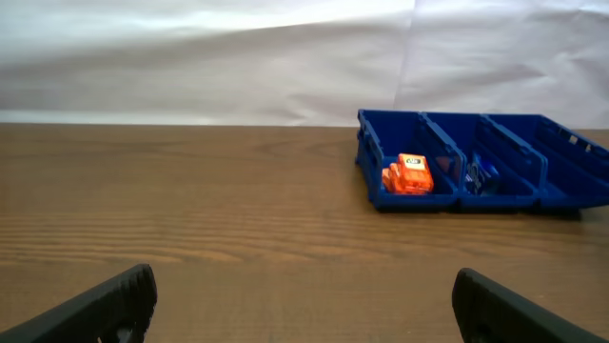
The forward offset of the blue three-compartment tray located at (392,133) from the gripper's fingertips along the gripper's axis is 41 centimetres.
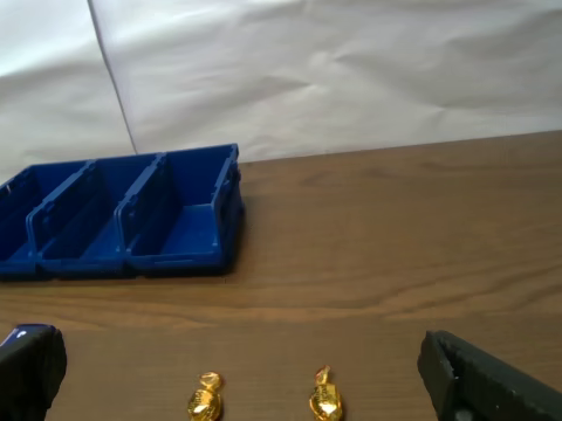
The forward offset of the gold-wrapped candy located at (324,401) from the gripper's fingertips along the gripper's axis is 8 centimetres.
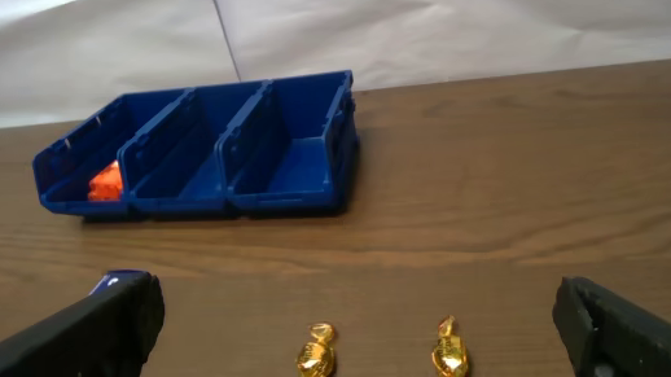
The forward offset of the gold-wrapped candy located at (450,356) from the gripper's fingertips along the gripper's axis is 8 centimetres.
